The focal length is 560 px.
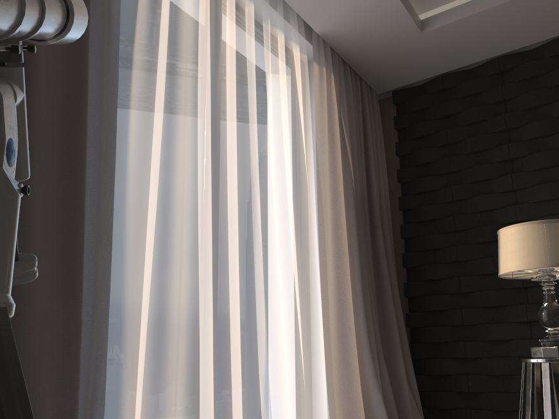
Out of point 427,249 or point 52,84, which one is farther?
point 427,249

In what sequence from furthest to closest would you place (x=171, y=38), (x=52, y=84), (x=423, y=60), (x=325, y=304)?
(x=423, y=60) > (x=325, y=304) > (x=171, y=38) > (x=52, y=84)

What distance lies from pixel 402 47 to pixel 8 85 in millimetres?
2992

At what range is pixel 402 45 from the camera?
11.3 feet

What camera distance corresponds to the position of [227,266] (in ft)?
7.55

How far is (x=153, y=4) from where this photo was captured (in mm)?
2181

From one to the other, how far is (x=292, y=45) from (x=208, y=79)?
92 centimetres

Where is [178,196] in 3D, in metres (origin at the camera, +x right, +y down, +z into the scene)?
(-0.37, -0.05, 2.12)

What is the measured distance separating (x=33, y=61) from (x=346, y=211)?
2054 mm

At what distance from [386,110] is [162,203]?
2.50 m

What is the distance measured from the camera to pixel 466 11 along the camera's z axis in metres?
3.15

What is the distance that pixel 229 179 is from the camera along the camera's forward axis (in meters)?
2.38

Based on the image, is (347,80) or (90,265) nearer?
(90,265)

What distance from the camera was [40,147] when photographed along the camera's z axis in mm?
1523

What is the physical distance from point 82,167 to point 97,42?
17.9 inches

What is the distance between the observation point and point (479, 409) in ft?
10.7

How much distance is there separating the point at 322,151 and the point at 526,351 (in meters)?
1.64

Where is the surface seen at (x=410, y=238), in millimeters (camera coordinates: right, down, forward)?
(892, 197, 3780)

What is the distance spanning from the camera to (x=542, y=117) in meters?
3.32

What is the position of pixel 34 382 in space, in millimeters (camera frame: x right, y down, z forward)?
(-555, 396, 1350)

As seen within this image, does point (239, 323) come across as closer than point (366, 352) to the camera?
Yes

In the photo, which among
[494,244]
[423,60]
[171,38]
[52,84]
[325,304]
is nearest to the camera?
[52,84]

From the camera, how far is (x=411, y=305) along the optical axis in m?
3.70
